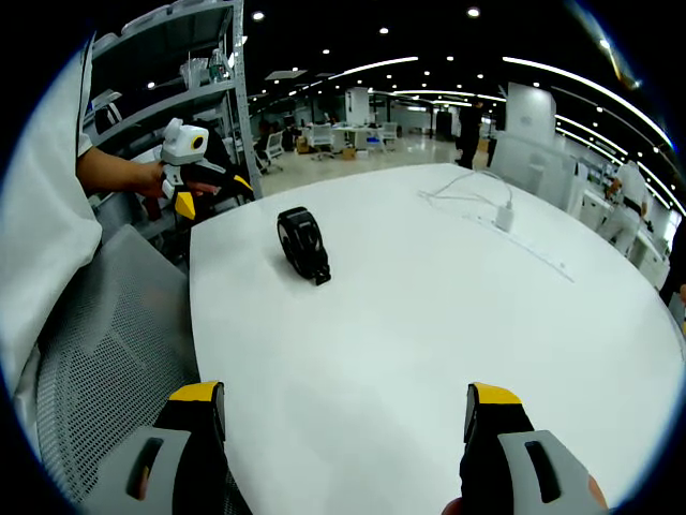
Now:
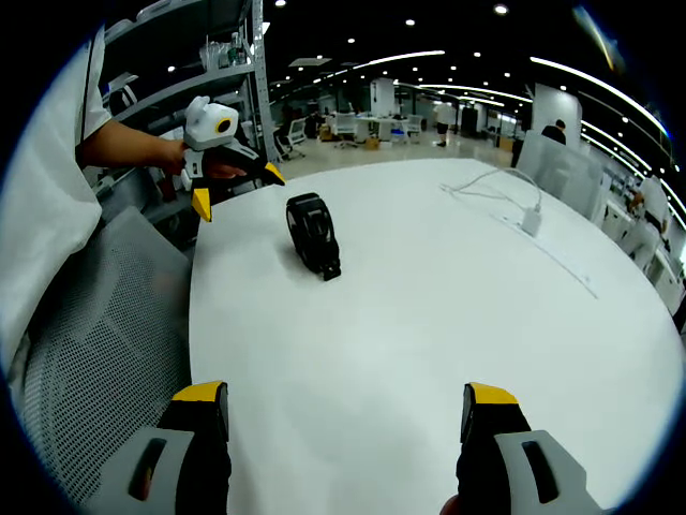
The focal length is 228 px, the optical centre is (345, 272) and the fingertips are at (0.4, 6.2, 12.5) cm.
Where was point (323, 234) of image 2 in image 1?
[313, 243]
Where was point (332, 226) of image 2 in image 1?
[321, 236]
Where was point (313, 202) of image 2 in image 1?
[302, 215]
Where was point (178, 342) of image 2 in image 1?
[180, 355]
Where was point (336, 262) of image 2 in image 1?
[326, 268]
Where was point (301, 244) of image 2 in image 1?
[293, 254]
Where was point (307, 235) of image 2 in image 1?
[299, 246]
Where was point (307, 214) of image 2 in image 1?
[298, 226]
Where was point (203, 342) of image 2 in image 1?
[205, 349]
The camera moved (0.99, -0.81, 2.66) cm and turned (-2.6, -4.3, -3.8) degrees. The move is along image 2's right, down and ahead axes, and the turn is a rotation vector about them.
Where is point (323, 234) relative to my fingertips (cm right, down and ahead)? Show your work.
In image 1: (313, 243)
Lens distortion: small
Corrected for the turn = (313, 243) rotated by (2.6, 4.3, 3.8) degrees = (332, 231)
Parallax in x = 332 − 323 = 9 px, too small to triangulate
Depth by eye ≈ 27.1 cm
Right of the camera = (x − centre x) × depth / focal length = (323 − 345) × 27.1 / 228 = -2.6 cm
Down from the camera = (y − centre y) × depth / focal length = (234 − 272) × 27.1 / 228 = -4.5 cm
Offset = (right, down, depth) − fingertips = (-2.6, -4.5, 27.1) − (0.4, 6.2, 12.5) = (-3.0, -10.7, 14.6) cm
Between the fingers? no
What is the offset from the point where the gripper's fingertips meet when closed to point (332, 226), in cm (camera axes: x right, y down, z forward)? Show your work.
In image 1: (321, 236)
Lens distortion: small
Corrected for the turn = (321, 236) rotated by (2.6, 4.3, 3.8) degrees = (341, 225)
Parallax in x = 341 − 332 = 9 px, too small to triangulate
Depth by eye ≈ 28.0 cm
Right of the camera = (x − centre x) × depth / focal length = (332 − 345) × 28.0 / 228 = -1.6 cm
Down from the camera = (y − centre y) × depth / focal length = (226 − 272) × 28.0 / 228 = -5.6 cm
Offset = (right, down, depth) − fingertips = (-1.6, -5.6, 28.0) − (0.4, 6.2, 12.5) = (-2.0, -11.8, 15.5) cm
Between the fingers? no
